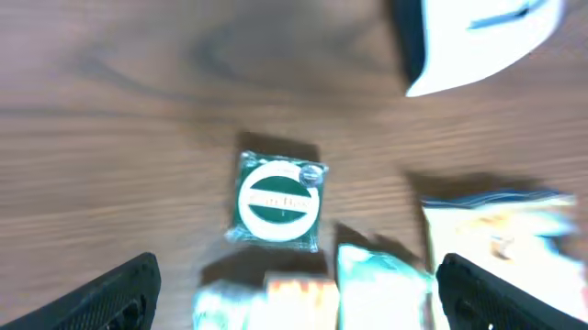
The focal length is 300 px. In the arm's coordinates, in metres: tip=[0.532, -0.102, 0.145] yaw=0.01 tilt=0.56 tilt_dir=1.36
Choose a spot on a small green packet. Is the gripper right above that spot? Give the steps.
Small green packet: at (278, 196)
Where the gripper would land: (271, 227)
Gap right in the image ~ 0.005 m
Gap up in the image ~ 0.022 m
Image right, in the arm's axes = (cos(yaw), sin(yaw)) = (cos(0.01), sin(0.01)) = (1.000, 0.010)
Image up, in the arm's axes = (-sin(yaw), cos(yaw)) = (-0.010, 1.000)
Move = gap right * image right + gap up * image up = 0.005 * (1.000, 0.010) + 0.022 * (-0.010, 1.000) = (0.005, 0.022) m
New position = tip + move = (0.532, -0.102) + (0.005, 0.022) = (0.537, -0.080) m
Distance to move = sqrt(0.005**2 + 0.022**2) = 0.023 m
Lined up (within 0.02 m)? 0.023 >= 0.02, so no
